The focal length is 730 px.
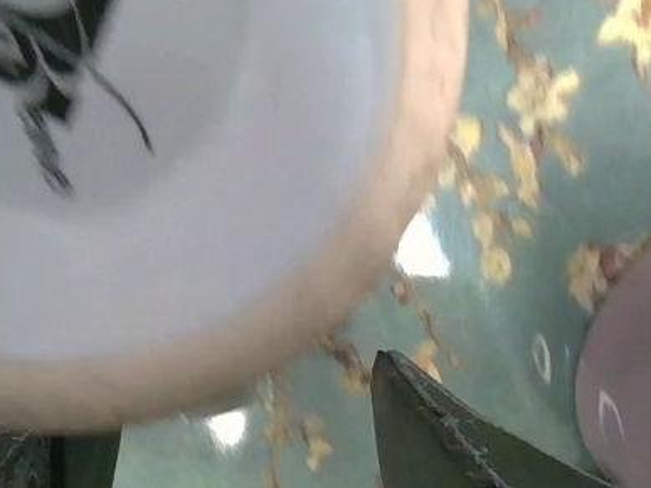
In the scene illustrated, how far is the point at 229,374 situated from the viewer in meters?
0.077

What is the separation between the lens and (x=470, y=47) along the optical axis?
0.157 m

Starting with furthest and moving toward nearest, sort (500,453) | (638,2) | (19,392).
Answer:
1. (638,2)
2. (500,453)
3. (19,392)

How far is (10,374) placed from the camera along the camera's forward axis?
7.0cm

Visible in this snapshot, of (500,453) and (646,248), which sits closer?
(500,453)

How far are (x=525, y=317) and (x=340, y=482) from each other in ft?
0.203

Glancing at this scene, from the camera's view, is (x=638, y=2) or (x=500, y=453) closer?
(x=500, y=453)

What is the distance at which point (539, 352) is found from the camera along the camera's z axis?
182 millimetres

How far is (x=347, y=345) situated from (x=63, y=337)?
0.107m

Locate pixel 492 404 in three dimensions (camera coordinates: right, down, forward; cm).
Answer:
(4.1, 4.0, 18.4)

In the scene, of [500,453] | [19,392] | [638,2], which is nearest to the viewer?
[19,392]

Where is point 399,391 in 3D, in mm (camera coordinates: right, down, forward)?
(12, 25, 125)

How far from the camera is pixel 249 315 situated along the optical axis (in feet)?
0.249

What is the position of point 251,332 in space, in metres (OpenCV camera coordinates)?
(-0.008, 0.009, 0.076)

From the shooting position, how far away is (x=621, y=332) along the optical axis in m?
0.173

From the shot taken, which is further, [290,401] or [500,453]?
[290,401]

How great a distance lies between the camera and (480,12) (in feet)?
0.508

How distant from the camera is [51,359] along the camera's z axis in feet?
0.232

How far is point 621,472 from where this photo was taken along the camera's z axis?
0.175 m

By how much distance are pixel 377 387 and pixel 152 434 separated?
0.060m

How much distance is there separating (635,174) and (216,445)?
4.60 inches

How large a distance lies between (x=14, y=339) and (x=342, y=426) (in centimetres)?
12.0

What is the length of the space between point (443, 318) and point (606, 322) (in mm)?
39
